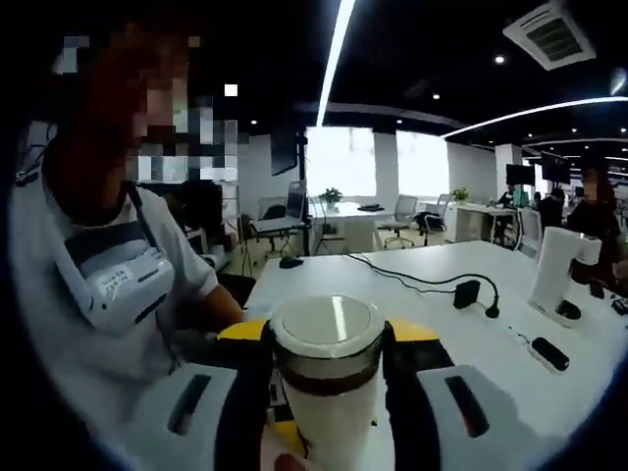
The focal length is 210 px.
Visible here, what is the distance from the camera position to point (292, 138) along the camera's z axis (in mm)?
1071

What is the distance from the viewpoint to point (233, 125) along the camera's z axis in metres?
3.125

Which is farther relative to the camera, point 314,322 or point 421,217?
point 421,217

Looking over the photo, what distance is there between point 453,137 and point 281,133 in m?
5.707

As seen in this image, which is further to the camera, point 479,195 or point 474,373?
point 479,195

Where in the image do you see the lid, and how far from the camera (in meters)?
(327, 339), 0.086 meters

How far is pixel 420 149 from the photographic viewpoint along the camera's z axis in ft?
16.349

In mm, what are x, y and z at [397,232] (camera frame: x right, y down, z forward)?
(1394, 49, 3754)

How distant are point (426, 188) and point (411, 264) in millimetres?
5168

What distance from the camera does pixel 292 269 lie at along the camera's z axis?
0.769 m

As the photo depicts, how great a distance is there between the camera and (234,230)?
3.831 meters

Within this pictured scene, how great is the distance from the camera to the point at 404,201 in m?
3.667

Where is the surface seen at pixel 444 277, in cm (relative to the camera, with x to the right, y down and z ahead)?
(40.7, 16.1, 60.1)

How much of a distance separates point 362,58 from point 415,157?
3.415 m

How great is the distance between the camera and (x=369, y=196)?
5072 millimetres

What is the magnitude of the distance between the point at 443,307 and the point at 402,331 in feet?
1.516

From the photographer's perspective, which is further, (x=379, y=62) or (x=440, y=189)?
(x=440, y=189)

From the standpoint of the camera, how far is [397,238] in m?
3.695
